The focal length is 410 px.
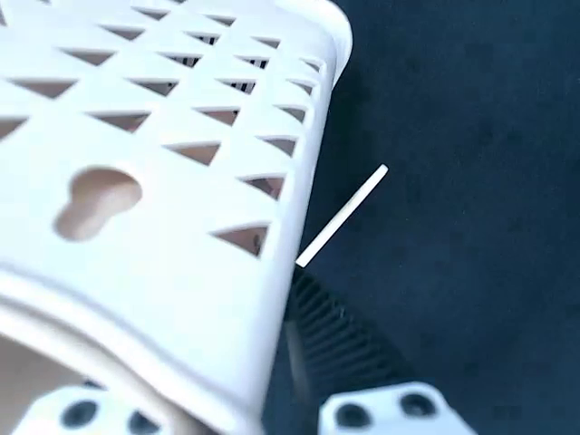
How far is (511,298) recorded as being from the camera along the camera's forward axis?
23.6cm

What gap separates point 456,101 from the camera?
20.5 cm

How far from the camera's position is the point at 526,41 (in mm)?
198

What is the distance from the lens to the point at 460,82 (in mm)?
203

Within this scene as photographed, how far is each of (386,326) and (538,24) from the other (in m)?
0.174

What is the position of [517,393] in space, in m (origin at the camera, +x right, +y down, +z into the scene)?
(0.143, 0.112, 0.254)

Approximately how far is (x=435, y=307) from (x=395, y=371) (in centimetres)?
16.3

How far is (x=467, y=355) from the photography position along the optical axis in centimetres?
24.6

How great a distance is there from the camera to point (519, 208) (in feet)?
0.726

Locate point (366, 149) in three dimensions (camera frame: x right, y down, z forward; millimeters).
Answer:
(42, -32, 211)

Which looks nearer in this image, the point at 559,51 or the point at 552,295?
the point at 559,51

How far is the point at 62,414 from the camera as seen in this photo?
0.073 m

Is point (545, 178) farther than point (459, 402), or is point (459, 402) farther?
point (459, 402)

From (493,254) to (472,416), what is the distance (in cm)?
11.0

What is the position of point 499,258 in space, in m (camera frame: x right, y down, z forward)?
(0.119, 0.026, 0.229)

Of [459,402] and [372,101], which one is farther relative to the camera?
[459,402]

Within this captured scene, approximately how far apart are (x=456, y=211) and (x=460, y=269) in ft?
0.112

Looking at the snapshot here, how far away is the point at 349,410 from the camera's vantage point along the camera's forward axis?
0.077m

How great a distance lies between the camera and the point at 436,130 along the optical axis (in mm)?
209

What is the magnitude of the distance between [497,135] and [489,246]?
60mm

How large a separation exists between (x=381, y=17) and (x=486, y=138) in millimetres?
80
